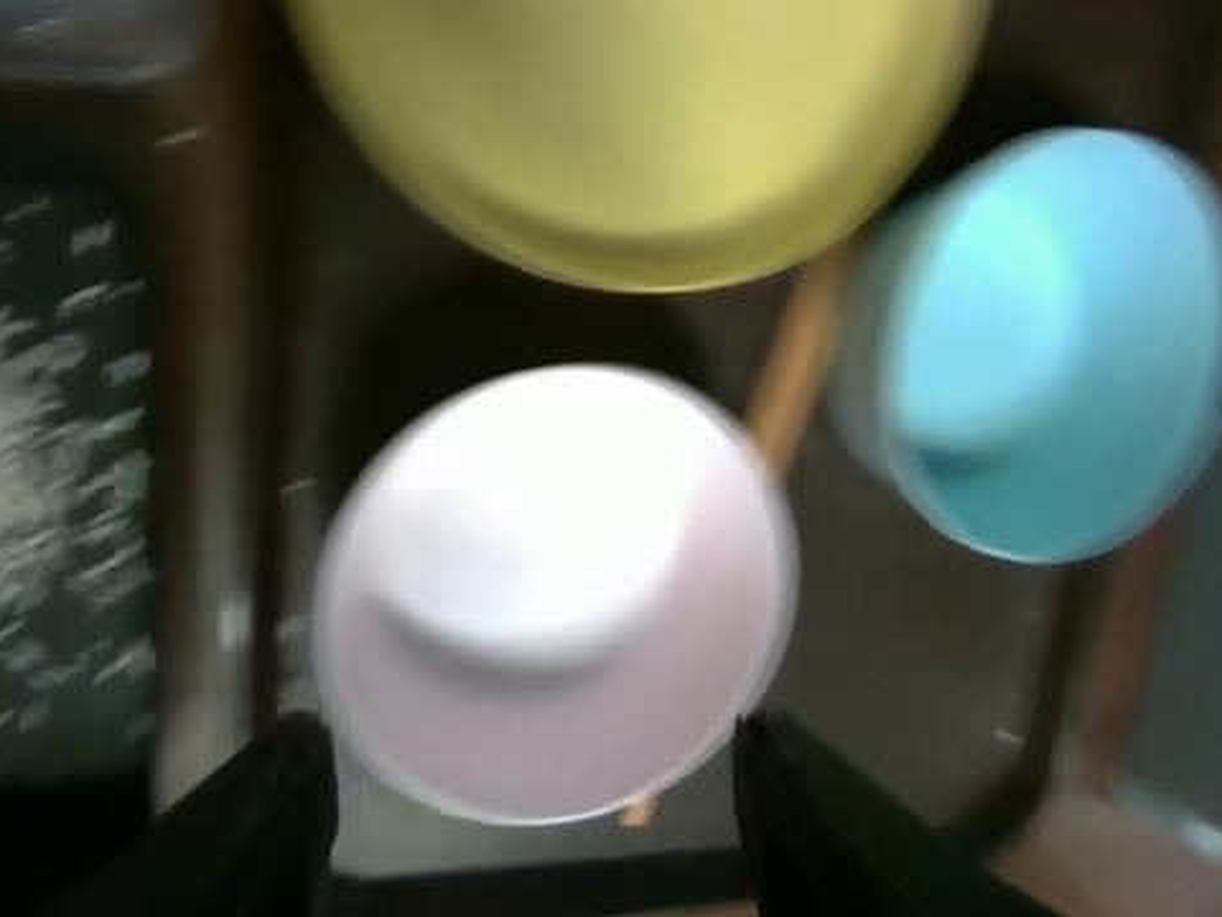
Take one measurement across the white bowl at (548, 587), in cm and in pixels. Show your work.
True size ≈ 11.9 cm
Edges: (554, 368), (554, 821)
Size in the image = 821 - 368 = 453 px
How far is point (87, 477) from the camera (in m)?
0.211
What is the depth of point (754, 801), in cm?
8.7
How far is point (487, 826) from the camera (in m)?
0.263
